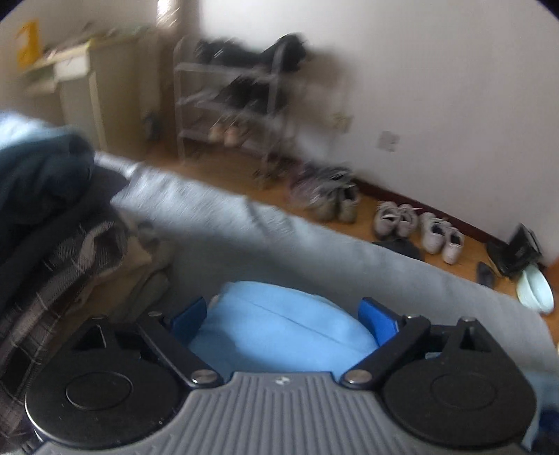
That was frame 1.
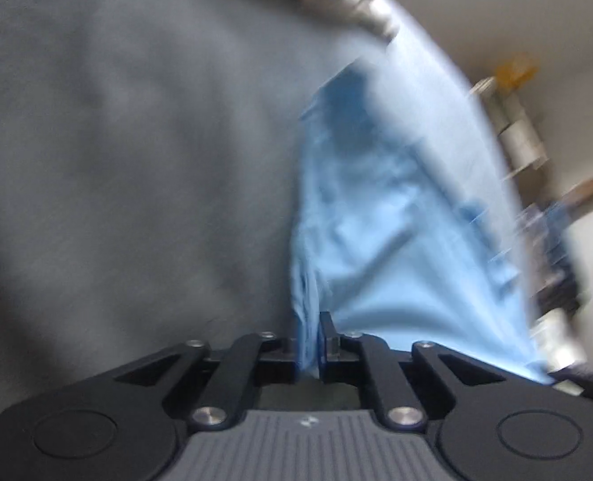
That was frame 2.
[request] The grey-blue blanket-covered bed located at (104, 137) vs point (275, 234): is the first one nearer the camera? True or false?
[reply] true
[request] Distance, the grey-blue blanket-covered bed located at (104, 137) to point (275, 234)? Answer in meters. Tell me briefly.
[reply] It's about 0.113 metres.
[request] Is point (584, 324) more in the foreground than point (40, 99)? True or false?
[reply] false
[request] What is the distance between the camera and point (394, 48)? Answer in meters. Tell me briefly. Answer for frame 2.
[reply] Depth: 0.556 metres.
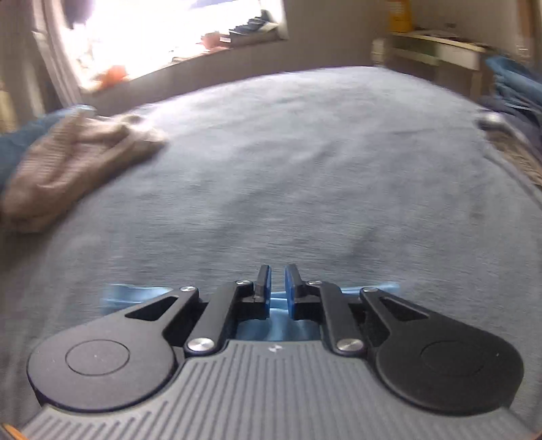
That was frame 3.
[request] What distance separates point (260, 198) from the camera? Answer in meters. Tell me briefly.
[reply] Looks like 0.302 metres.
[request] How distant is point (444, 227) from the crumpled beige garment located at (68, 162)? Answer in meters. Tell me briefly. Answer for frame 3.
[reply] Just about 0.638 metres.
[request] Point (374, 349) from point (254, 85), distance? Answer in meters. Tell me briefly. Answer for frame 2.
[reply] That's roughly 0.212 metres.
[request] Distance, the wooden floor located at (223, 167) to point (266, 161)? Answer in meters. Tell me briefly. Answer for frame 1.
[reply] About 0.263 metres.
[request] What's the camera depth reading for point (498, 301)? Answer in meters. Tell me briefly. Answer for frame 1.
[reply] Roughly 0.264 metres.
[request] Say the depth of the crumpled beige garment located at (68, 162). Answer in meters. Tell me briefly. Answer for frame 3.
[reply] Approximately 0.386 metres.
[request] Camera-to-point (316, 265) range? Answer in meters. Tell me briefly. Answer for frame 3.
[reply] About 0.221 metres from the camera.
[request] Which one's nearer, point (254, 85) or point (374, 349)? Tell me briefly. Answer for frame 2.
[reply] Should be point (374, 349).
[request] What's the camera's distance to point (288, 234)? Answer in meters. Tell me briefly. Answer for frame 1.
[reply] The camera is 0.301 metres from point (288, 234).
